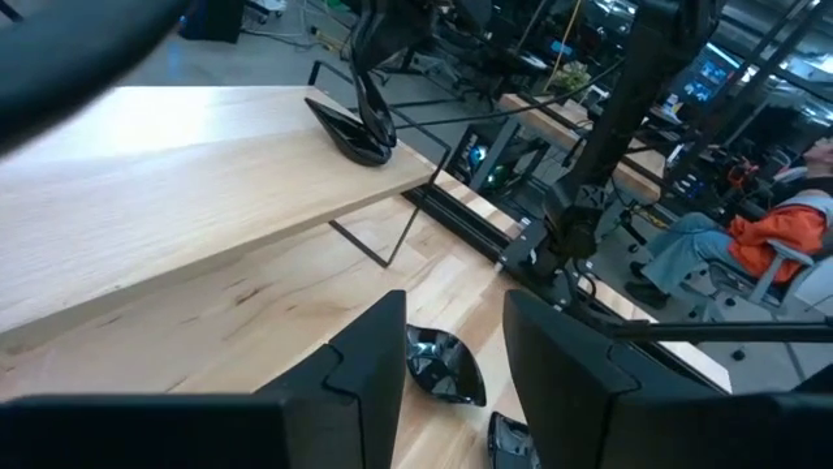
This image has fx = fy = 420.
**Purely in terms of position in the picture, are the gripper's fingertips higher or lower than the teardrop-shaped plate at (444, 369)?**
higher

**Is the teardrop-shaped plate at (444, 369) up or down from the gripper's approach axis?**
down

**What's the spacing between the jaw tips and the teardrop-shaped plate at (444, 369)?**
32.9 centimeters

